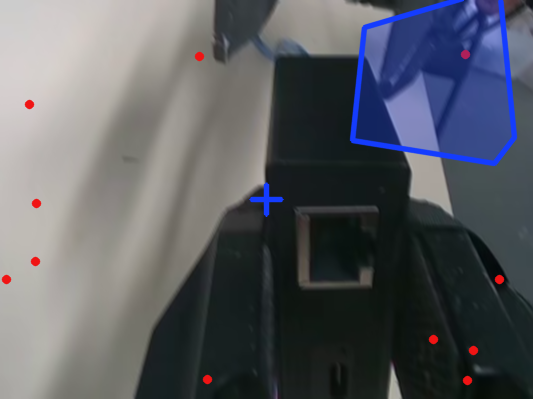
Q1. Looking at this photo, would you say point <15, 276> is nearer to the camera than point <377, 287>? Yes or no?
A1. No.

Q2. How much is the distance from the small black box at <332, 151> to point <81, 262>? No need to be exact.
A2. That's roughly 14 cm.

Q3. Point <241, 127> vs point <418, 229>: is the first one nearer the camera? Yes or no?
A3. No.

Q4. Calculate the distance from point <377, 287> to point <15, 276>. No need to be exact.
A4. Somewhere around 14 cm.

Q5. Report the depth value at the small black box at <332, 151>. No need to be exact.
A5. Close to 8 cm.

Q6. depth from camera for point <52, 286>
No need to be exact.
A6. About 18 cm.

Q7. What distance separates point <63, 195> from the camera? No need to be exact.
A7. Its depth is about 20 cm.

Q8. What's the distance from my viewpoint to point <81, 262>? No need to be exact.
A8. It's 19 cm away.

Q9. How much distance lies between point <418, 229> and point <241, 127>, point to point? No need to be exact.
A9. It's about 20 cm.

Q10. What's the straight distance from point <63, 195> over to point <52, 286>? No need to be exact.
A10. Best guess: 4 cm.

